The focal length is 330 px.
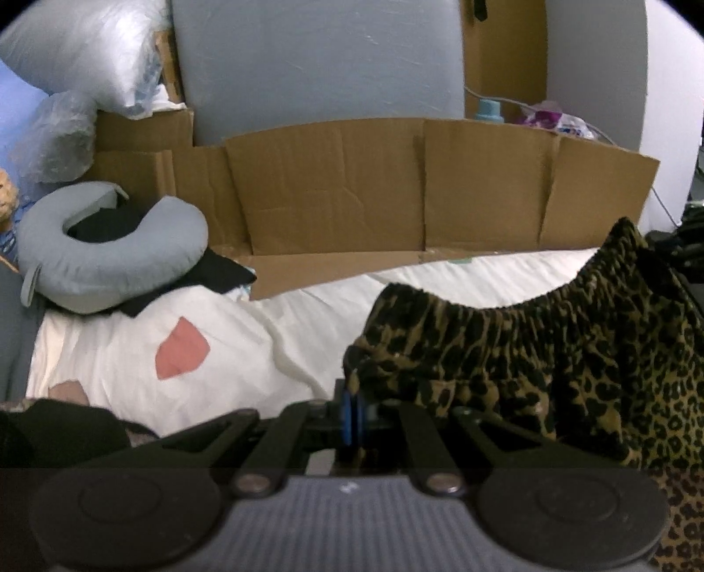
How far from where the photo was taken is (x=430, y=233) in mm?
510

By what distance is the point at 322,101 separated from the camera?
405mm

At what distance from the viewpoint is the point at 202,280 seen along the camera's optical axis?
41.5 cm

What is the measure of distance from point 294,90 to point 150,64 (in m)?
0.231

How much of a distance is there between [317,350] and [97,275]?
0.927 ft

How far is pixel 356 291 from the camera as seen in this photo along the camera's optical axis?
16.80 inches

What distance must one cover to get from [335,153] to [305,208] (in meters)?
0.105

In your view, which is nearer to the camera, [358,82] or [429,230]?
[358,82]

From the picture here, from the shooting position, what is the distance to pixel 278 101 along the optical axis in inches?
15.79

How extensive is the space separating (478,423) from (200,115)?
1.770ft

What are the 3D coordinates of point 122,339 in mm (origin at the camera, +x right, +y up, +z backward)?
(-268, -38, -305)

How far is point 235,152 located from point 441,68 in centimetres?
34.2

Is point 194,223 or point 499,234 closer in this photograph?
point 194,223

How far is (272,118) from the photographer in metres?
0.418

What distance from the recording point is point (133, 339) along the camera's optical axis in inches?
12.09

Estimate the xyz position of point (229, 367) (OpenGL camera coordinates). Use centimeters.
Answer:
(-13.4, -6.7, -33.0)

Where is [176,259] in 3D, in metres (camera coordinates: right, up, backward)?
(-0.227, 0.059, -0.371)

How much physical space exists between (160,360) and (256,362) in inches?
4.33

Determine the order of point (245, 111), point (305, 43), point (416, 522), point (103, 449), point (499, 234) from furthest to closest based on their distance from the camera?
point (499, 234), point (245, 111), point (305, 43), point (103, 449), point (416, 522)

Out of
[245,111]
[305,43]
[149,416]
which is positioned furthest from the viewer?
[245,111]

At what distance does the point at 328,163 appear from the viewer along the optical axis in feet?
1.463

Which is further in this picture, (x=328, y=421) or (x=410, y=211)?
(x=410, y=211)

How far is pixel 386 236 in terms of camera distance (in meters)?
0.523
